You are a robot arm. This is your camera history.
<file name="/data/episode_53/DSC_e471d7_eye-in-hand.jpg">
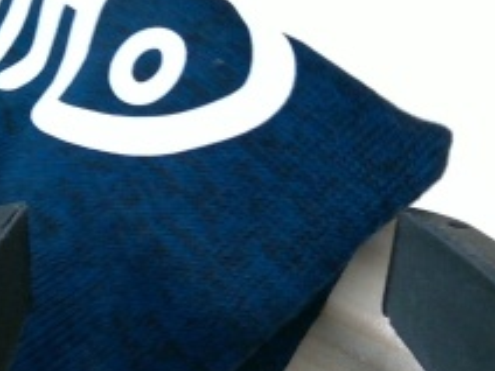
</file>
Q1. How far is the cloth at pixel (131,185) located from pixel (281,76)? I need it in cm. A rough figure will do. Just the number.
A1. 4

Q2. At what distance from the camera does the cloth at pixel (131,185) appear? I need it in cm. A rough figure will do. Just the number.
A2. 11

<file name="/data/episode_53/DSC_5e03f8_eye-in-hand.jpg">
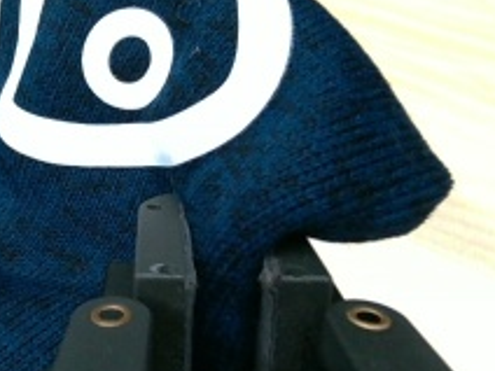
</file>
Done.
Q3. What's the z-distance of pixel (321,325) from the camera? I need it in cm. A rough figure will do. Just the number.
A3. 7

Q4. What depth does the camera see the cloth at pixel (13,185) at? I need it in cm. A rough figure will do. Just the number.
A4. 11

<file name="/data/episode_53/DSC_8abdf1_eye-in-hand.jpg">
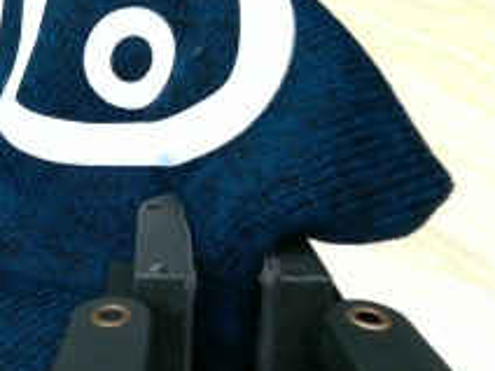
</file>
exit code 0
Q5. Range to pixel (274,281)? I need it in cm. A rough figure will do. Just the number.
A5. 8

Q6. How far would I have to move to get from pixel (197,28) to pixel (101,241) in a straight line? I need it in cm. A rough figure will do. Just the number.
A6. 4

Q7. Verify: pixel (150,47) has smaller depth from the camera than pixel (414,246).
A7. Yes

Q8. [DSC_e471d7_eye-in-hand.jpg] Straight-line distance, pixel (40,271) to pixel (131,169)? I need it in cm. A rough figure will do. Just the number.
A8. 3

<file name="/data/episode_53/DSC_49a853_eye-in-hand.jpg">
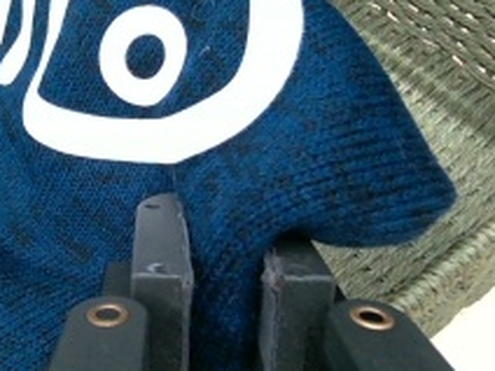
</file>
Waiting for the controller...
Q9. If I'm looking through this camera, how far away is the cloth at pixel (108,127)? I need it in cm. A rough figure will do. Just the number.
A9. 10

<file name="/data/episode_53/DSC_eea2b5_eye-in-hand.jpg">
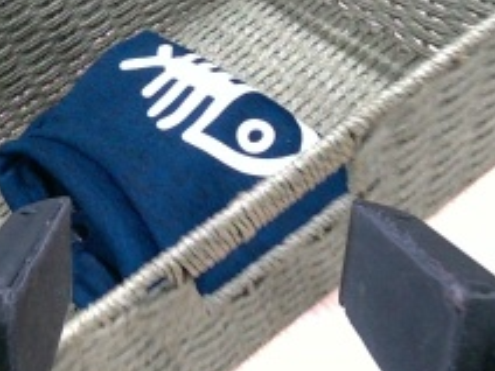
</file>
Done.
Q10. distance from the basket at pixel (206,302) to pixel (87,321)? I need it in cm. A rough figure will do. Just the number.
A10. 6

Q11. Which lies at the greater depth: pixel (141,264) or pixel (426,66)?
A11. pixel (141,264)

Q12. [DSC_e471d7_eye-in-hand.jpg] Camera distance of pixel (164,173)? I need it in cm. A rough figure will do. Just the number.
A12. 11

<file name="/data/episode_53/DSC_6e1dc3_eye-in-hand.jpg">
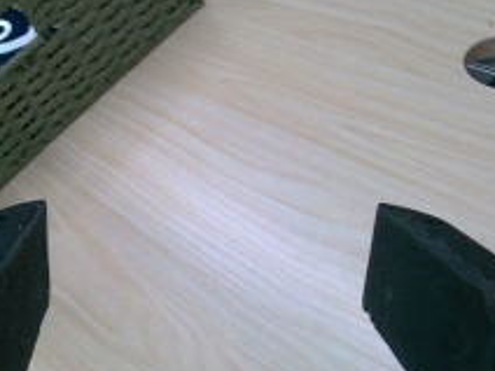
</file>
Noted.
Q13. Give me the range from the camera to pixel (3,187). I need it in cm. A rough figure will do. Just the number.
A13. 35

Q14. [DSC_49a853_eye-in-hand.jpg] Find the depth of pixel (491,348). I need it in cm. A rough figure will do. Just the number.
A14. 27

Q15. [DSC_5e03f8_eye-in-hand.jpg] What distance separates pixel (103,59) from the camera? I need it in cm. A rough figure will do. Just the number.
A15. 10

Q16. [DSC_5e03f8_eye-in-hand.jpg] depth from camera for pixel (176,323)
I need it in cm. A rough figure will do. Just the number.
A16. 7

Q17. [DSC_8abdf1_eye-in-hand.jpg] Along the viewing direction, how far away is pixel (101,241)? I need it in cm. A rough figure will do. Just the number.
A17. 9

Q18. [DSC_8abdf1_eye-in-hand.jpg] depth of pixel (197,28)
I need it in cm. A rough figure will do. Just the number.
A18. 9

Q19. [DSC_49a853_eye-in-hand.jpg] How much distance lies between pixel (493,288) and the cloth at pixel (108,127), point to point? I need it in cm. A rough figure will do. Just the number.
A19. 25

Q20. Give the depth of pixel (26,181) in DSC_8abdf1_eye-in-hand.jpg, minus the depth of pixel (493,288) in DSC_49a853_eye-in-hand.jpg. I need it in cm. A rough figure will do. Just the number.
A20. -19

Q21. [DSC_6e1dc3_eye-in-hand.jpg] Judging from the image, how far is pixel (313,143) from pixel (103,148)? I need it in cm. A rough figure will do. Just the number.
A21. 15

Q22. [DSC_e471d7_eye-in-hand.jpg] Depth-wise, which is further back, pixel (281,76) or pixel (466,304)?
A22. pixel (281,76)

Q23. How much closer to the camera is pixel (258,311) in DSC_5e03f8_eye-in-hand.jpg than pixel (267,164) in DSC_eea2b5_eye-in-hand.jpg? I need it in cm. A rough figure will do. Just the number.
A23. 20

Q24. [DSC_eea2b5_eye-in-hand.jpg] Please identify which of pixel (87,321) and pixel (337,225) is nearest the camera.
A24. pixel (87,321)

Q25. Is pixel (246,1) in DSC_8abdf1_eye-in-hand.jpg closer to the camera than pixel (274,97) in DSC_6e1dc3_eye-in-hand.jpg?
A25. Yes

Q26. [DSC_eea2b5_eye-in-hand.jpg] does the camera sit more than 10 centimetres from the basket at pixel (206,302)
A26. Yes

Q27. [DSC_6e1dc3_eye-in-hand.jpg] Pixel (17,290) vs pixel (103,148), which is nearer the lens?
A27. pixel (17,290)

